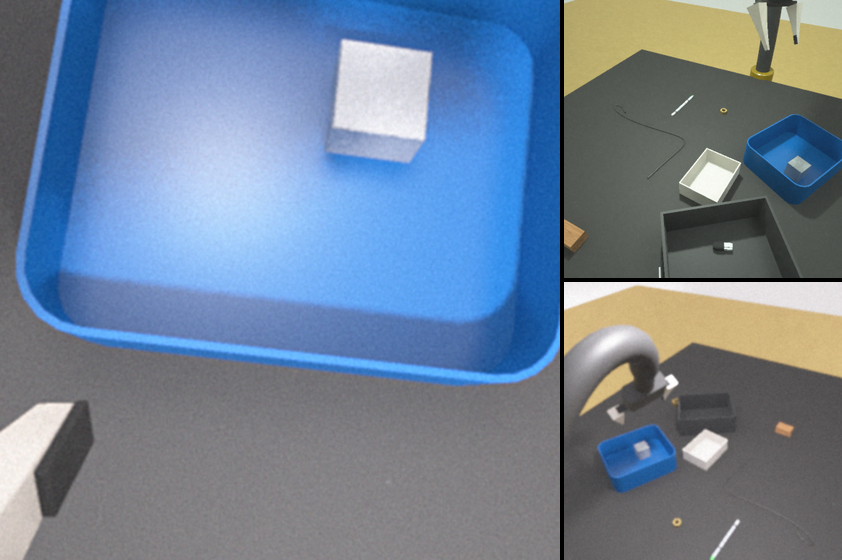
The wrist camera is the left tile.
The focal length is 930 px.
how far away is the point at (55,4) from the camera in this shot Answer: 41.8 centimetres.
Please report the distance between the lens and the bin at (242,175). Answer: 40.9 centimetres.
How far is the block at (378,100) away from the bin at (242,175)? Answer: 7.0 centimetres.
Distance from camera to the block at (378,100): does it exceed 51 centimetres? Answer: No.
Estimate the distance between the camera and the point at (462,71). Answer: 41.9 centimetres.
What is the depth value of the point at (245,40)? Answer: 41.6 centimetres.
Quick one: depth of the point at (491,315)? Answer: 40.5 centimetres.
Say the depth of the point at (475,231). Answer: 41.0 centimetres.
